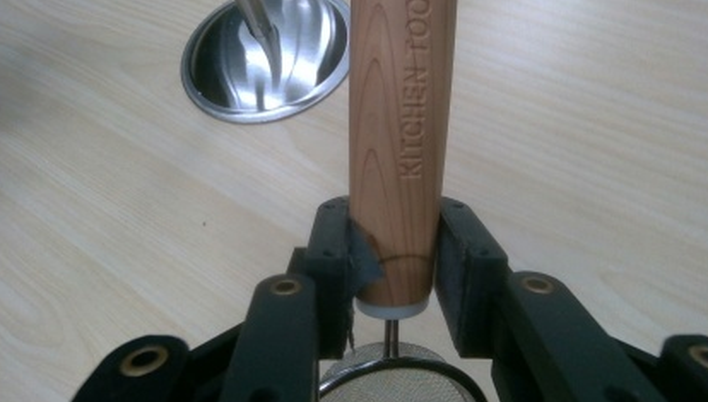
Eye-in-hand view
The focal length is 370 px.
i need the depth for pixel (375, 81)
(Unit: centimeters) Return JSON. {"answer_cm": 8.2}
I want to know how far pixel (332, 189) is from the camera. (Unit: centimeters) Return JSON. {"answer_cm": 24.4}
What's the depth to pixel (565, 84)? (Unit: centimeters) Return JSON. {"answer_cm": 24.9}
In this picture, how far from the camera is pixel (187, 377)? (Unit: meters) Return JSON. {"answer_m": 0.058}
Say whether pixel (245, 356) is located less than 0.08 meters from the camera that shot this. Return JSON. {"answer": true}
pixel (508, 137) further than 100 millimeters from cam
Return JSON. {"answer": true}
